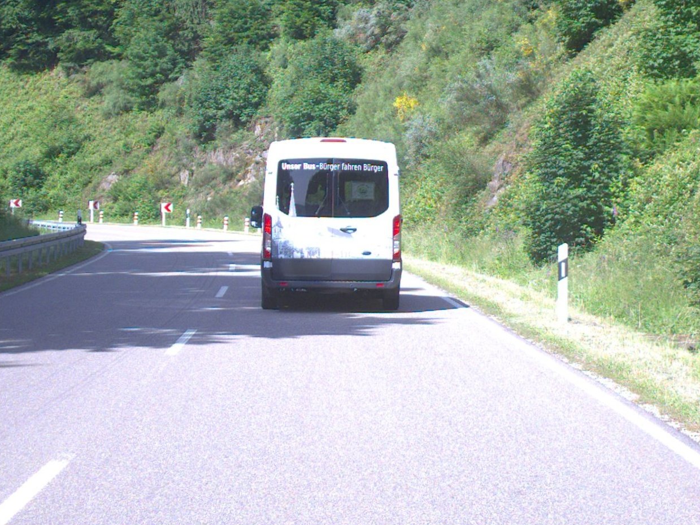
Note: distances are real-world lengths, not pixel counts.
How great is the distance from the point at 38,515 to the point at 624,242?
26.5 metres

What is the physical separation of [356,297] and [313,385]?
11.3 metres

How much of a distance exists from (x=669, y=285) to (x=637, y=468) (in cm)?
1774

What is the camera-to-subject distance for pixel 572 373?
17.8 meters

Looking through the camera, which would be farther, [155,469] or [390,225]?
[390,225]

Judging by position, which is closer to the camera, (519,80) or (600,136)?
(600,136)

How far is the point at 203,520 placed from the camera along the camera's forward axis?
31.3 feet

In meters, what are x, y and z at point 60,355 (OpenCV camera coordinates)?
(-2.90, 0.93, 19.50)

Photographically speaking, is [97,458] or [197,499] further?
[97,458]

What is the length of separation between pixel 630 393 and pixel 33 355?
6.62 meters

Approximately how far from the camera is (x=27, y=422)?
13785mm

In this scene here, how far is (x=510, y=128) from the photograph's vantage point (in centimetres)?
6511

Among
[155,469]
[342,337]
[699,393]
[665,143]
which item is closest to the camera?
[155,469]

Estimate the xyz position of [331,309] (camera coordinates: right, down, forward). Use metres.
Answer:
(-0.26, 0.67, 27.53)

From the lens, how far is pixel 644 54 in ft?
183

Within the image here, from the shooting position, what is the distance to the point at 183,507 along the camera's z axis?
9888 mm

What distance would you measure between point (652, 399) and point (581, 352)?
187 inches

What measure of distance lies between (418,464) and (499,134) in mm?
54945

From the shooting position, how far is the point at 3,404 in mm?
14983

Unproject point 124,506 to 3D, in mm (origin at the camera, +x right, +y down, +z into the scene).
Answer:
(-1143, 1231, 9887)

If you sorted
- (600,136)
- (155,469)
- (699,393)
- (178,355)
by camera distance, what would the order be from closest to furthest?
1. (155,469)
2. (699,393)
3. (178,355)
4. (600,136)

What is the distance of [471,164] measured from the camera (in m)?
61.7

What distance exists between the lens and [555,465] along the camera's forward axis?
1151cm
